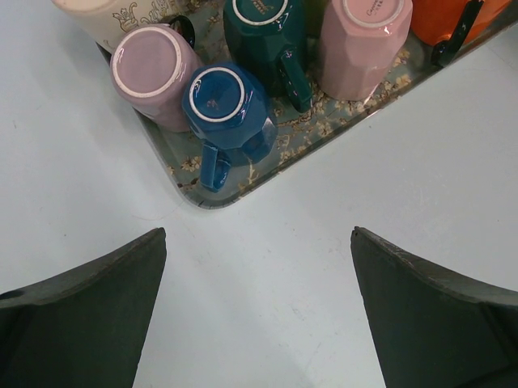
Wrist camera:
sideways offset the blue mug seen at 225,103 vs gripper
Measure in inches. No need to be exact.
Left by 1 in

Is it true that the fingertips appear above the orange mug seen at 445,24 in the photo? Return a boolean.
False

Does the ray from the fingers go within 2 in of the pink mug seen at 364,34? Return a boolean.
False

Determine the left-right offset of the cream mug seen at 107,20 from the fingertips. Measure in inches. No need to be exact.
Left by 6 in

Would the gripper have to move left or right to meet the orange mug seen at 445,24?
Right

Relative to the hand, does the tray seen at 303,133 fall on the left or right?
Right

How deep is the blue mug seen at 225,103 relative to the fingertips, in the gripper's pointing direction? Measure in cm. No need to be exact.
14 cm

